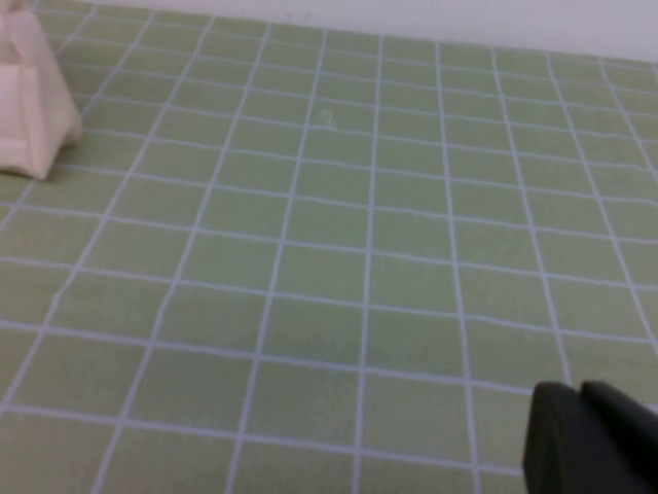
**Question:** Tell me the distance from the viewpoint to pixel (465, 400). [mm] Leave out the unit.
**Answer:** 291

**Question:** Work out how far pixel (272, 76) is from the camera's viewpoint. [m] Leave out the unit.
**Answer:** 0.486

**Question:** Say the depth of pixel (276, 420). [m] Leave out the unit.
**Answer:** 0.273

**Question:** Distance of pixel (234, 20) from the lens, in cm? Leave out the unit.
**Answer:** 54.7

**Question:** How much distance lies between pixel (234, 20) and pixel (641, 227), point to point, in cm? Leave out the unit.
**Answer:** 36.8

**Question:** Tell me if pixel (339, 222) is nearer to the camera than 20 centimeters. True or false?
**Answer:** False.

